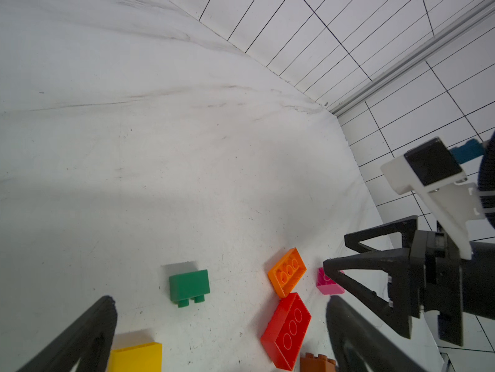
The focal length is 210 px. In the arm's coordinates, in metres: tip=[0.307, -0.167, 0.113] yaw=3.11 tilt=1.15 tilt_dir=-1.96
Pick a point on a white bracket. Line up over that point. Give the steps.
White bracket: at (438, 206)
Where the gripper would land: (142, 313)
Error right in the picture: about 0.175 m
Error up in the picture: about 0.073 m
Picture right, in the arm's axes = (cos(yaw), sin(yaw)) = (cos(3.11), sin(3.11)) = (-1.000, 0.032)
Picture up, in the arm's axes = (-sin(yaw), cos(yaw)) = (-0.032, -1.000)
Move = error right * picture right + error up * picture up = 0.175 * (-1.000, 0.032) + 0.073 * (-0.032, -1.000) = (-0.177, -0.067) m
Target = tip + move = (0.307, -0.167) + (-0.177, -0.067) = (0.130, -0.234) m
Length of the move = sqrt((-0.177)^2 + (-0.067)^2) = 0.189 m
Already lined up (within 0.02 m)? 0.189 >= 0.02, so no
